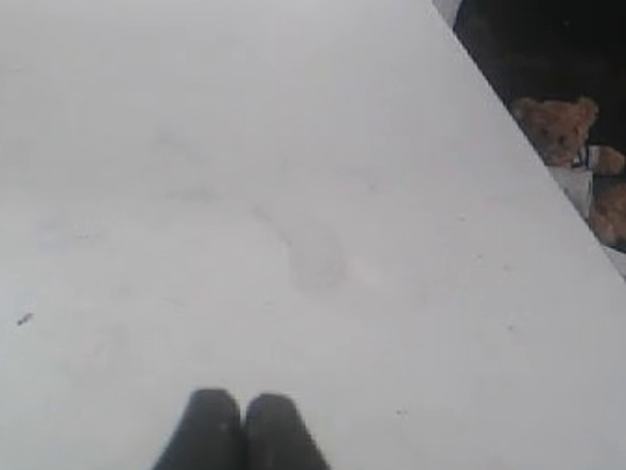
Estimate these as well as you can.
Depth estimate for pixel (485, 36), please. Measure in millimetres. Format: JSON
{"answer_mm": 2205}
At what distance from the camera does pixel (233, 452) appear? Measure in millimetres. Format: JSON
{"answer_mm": 98}
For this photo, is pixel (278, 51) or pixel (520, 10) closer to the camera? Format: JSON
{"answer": "pixel (278, 51)"}
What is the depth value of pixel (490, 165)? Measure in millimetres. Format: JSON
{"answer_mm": 485}
